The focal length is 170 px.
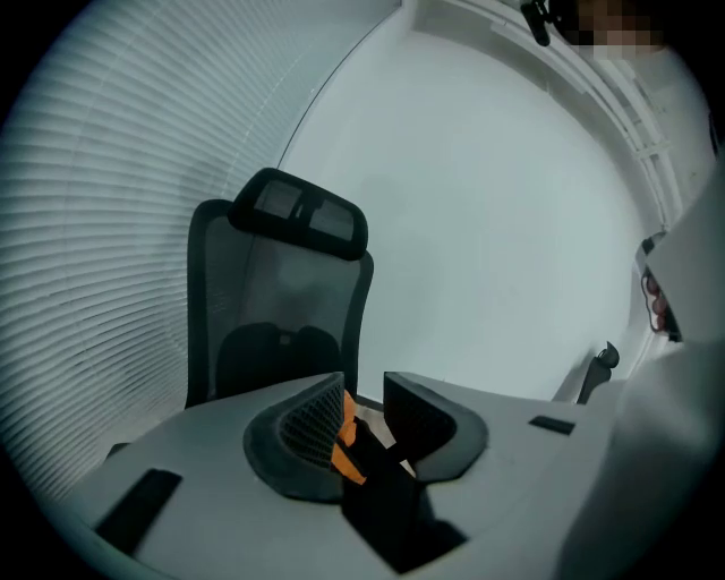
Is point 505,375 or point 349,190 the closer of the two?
point 349,190

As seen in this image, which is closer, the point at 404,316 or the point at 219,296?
the point at 219,296

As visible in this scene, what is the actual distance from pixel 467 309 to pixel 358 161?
87.7 cm

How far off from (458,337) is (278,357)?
2.712 ft

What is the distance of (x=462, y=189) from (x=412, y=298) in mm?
568

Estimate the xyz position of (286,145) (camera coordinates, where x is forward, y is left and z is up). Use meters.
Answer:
(0.448, 0.262, 0.484)

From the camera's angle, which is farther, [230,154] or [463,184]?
[463,184]

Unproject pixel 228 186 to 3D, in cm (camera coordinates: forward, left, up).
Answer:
(34.2, 35.8, 27.1)

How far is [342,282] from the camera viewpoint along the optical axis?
1.670ft

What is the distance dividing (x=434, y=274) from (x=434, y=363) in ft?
1.584

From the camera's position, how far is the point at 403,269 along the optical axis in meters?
0.762

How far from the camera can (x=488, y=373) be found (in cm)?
83.7

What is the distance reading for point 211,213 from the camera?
280mm

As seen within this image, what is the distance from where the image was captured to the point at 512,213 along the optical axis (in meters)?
0.652

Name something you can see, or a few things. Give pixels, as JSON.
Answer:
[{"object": "orange bag", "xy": [346, 463]}]

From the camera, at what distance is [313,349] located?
16.61 inches

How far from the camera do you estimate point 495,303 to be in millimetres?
751

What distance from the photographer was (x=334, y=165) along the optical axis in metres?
0.680
